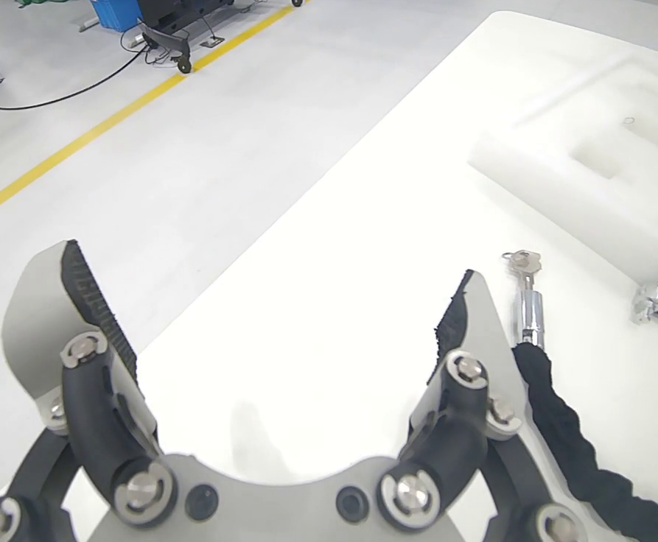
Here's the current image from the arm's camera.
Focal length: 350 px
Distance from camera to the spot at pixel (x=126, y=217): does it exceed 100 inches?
No.
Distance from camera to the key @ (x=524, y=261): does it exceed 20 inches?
No.
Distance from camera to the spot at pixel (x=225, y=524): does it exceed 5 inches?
No.
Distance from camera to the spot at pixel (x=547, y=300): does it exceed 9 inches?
Yes.
